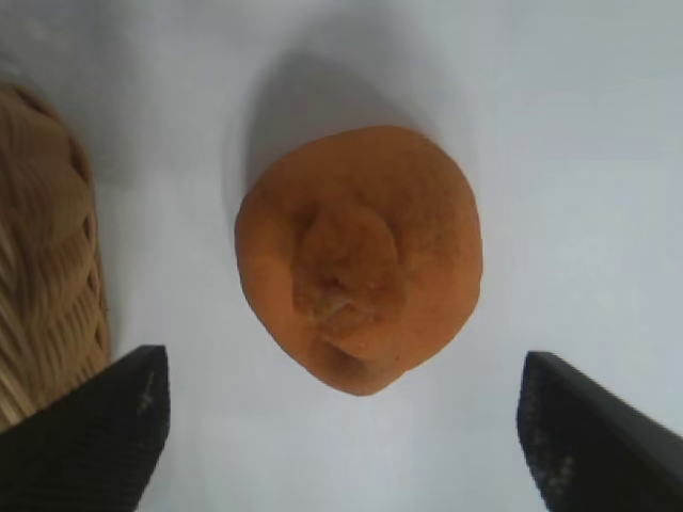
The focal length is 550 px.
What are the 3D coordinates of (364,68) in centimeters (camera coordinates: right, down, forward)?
(0.7, -6.0, 18.7)

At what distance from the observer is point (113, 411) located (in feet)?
0.31

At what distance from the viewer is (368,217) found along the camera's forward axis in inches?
5.31

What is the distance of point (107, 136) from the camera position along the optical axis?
0.20 metres

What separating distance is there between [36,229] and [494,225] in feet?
0.48

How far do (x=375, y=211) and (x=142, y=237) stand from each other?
11.1 centimetres

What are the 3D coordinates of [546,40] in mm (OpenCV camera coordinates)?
(67, -68, 182)

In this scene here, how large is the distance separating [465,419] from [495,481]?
3.4cm

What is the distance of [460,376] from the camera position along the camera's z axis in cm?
22.3

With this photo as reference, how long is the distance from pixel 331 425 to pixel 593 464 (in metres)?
0.15

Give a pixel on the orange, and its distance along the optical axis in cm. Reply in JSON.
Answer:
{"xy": [358, 256], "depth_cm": 13.1}

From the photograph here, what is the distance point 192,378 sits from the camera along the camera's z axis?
227mm

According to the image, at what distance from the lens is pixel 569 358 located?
219 mm

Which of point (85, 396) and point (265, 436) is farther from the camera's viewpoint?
point (265, 436)

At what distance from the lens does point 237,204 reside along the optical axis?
7.99 inches

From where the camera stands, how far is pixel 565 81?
186mm

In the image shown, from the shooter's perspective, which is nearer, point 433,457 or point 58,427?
point 58,427

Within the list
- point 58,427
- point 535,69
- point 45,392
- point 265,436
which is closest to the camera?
point 58,427
